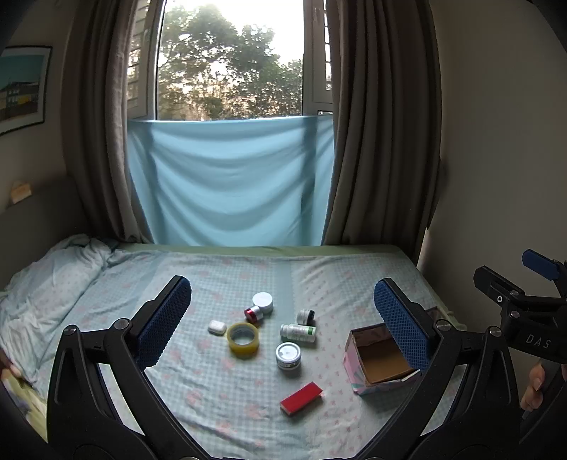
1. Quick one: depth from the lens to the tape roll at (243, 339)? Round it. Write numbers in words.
Sixty-two centimetres
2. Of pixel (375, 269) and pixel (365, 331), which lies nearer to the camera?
Pixel (365, 331)
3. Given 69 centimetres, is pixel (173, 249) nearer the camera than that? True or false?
False
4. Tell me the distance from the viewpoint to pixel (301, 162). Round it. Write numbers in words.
One hundred six centimetres
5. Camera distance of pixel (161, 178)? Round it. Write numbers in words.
One hundred eight centimetres
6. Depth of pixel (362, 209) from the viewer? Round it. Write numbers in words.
Ninety-four centimetres
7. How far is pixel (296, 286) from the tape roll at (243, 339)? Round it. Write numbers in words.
Thirty-three centimetres
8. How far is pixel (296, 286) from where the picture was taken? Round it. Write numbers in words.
Eighty-seven centimetres
